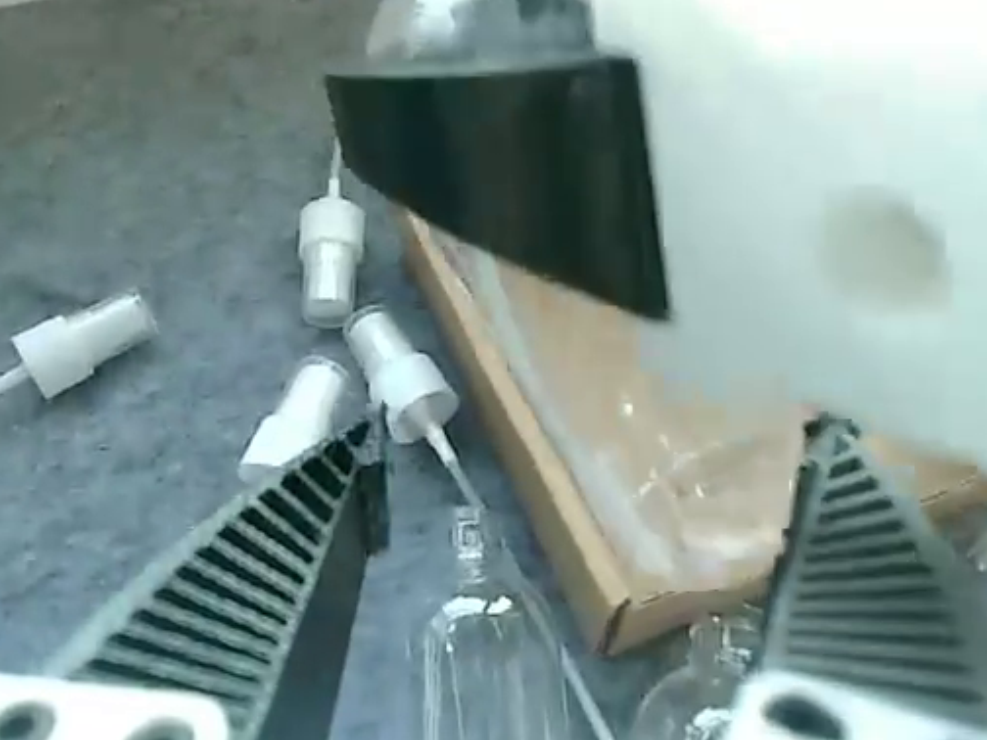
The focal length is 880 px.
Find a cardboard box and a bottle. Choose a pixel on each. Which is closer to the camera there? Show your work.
Cardboard box: at (623, 603), depth ≈ 19.7 cm
Bottle: at (494, 686), depth ≈ 22.6 cm
Compare the depths: 19.7 < 22.6
Answer: cardboard box
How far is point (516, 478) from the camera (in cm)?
25.1
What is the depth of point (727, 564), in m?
0.217
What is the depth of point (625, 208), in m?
0.070
